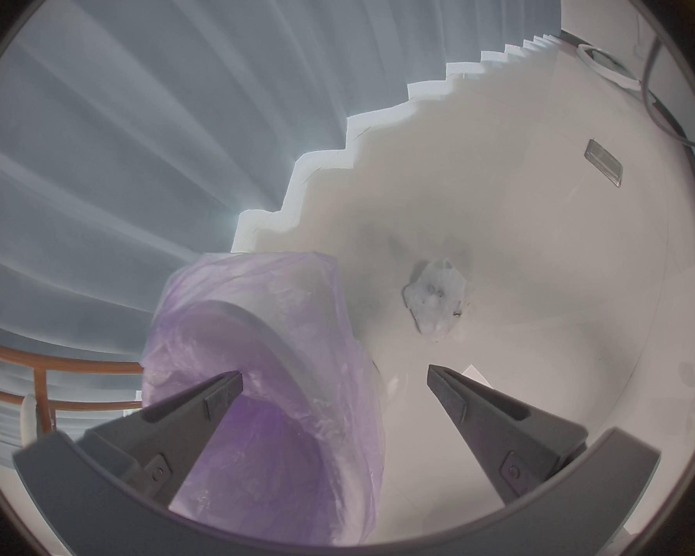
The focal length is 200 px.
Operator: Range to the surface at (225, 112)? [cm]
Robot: Approximately 24.5 centimeters
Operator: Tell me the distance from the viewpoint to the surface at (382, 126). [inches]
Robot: Approximately 17.5 inches
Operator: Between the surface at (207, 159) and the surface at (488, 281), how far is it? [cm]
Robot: Approximately 51.5 centimeters
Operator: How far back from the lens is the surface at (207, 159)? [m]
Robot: Approximately 0.277 meters
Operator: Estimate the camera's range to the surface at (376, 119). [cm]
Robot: Approximately 44.6 centimeters
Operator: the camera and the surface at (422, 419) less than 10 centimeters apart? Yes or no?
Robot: No
